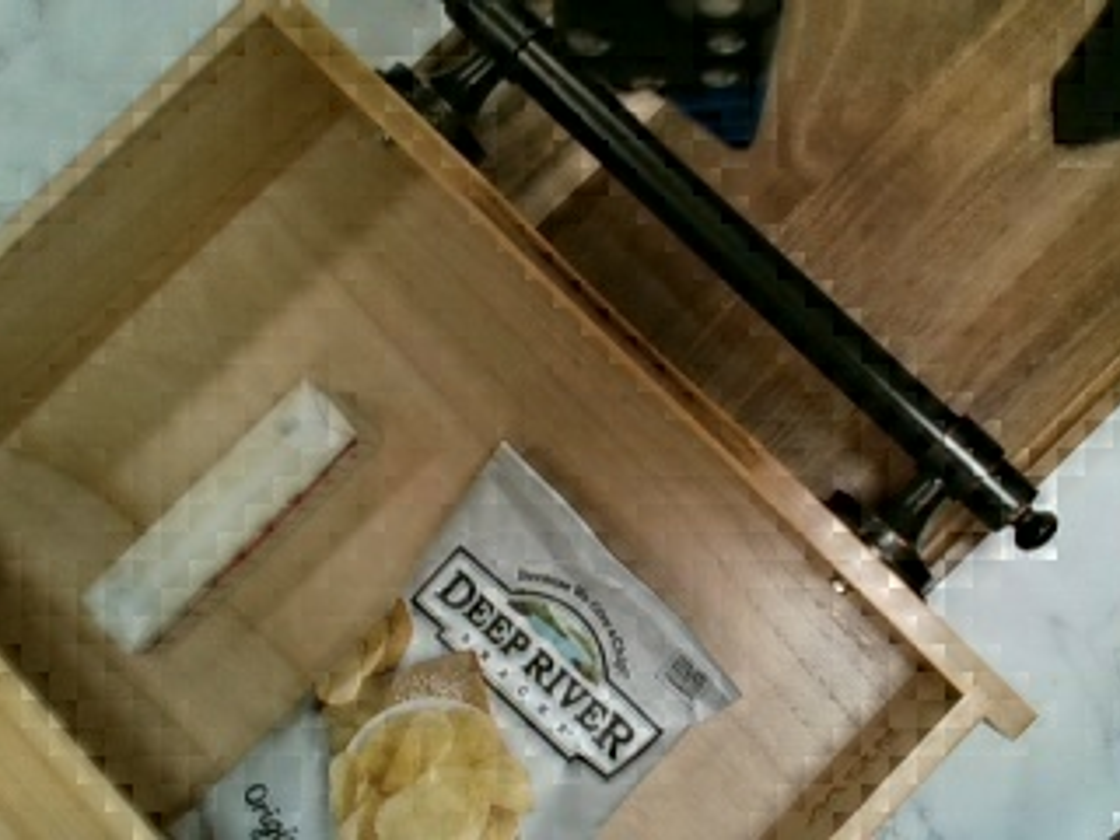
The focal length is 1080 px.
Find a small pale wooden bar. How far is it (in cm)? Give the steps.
Position in the image: (215, 516)
Edge pixels: (104, 632), (331, 404)
Apparent size = √((331 - 104)² + (632 - 404)²) = 322 px
Actual size ≈ 11.9 cm
Depth = focal length · actual size / apparent size = 1080 · 11.9 / 322 = 39.9 cm
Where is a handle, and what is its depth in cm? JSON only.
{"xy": [761, 292], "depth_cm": 38.2}
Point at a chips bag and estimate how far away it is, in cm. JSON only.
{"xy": [533, 684], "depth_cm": 38.7}
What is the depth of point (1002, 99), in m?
0.458
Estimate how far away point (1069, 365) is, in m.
0.441
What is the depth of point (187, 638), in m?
0.427
